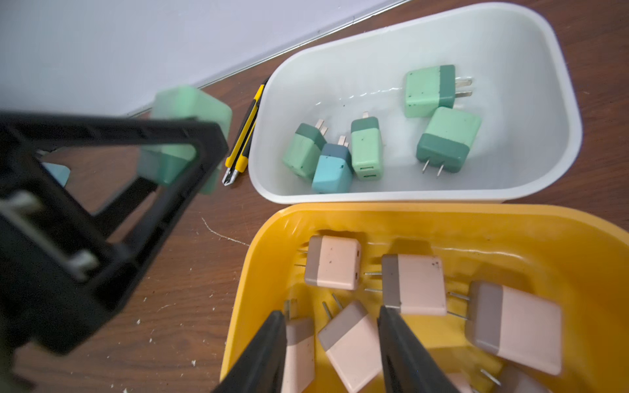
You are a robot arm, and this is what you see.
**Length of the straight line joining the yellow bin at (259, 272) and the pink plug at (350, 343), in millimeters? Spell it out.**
Eighty-nine millimetres.

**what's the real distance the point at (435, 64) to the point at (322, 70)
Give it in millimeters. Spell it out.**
One hundred sixteen millimetres.

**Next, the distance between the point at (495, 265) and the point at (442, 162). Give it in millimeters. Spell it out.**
Ninety millimetres.

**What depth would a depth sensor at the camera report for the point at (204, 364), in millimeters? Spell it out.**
Two hundred thirty-five millimetres.

